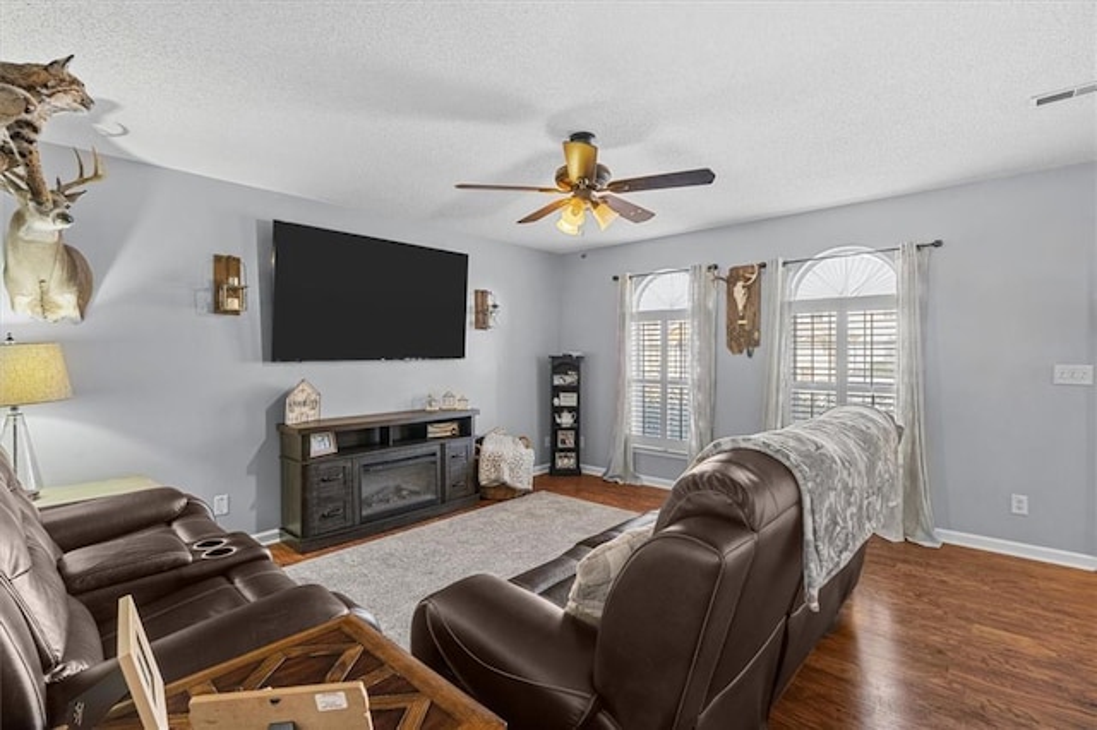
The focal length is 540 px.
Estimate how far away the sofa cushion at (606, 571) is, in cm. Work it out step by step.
Endpoints: (652, 523), (590, 625)
Physical size: about 33.2 cm
Apparent size = sqrt((652 - 590)^2 + (625 - 523)^2) = 119 px
Distance = focal length * physical size / apparent size = 540 * 33.2 / 119 = 150.7 cm
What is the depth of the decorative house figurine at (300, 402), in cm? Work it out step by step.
Endpoints: (302, 379), (302, 423)
Physical size: about 33.1 cm
Apparent size = 423 - 379 = 44 px
Distance = focal length * physical size / apparent size = 540 * 33.1 / 44 = 406.2 cm
